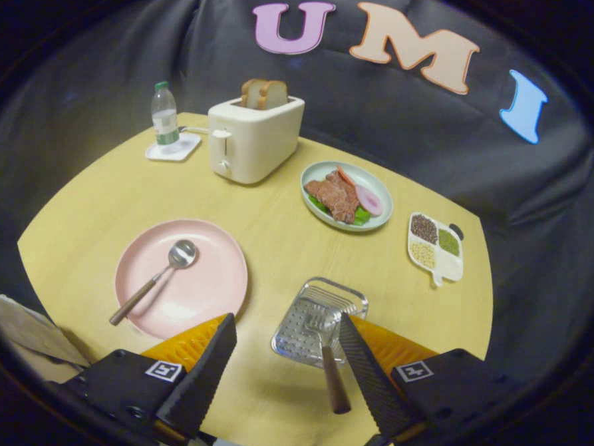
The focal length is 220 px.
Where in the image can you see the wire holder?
(300, 318)

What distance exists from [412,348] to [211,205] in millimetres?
389

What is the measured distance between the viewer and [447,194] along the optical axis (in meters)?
0.59

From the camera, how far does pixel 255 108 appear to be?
1.191 feet

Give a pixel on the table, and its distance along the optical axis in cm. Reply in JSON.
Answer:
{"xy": [291, 205], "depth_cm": 41.3}

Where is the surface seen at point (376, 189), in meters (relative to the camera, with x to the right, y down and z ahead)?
(0.179, -0.088, 0.463)

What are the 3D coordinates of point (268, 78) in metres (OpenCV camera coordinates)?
(-0.091, -0.549, 0.557)

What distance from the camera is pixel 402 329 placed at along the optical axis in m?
0.28

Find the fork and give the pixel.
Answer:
(323, 358)

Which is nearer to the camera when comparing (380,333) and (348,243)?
(380,333)

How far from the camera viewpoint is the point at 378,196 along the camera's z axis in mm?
456

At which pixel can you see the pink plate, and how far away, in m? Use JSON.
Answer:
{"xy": [211, 285], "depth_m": 0.279}

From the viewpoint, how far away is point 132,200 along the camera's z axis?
1.167ft

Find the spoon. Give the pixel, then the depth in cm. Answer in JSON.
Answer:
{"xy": [153, 281], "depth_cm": 24.2}

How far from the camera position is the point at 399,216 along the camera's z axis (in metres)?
0.44

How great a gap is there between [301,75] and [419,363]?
2.447 ft

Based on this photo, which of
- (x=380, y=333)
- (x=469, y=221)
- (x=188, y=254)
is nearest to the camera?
(x=380, y=333)

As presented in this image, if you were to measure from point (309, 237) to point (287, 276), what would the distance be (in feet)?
0.29

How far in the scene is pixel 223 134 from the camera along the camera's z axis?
0.32m

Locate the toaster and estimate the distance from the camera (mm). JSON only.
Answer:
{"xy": [254, 144], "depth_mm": 344}

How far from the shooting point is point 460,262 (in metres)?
0.36

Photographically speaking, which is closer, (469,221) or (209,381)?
(209,381)

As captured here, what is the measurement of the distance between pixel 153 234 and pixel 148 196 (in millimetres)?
140
